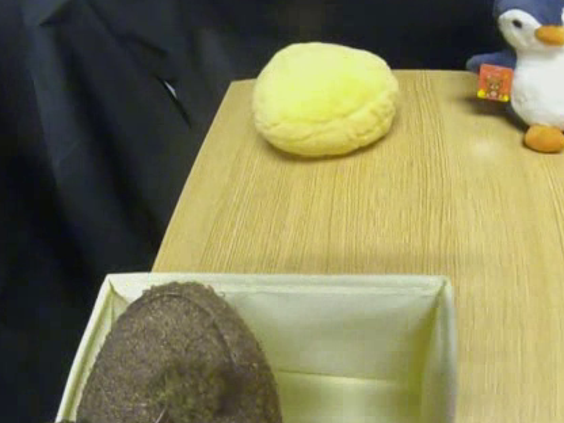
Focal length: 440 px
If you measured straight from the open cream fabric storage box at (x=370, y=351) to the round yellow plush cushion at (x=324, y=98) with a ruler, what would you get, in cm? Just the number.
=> 30.5
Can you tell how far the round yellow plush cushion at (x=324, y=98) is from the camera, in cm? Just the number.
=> 44.6
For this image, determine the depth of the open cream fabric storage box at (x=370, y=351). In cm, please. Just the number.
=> 24.4
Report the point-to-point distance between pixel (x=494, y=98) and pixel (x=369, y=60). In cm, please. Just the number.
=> 15.3
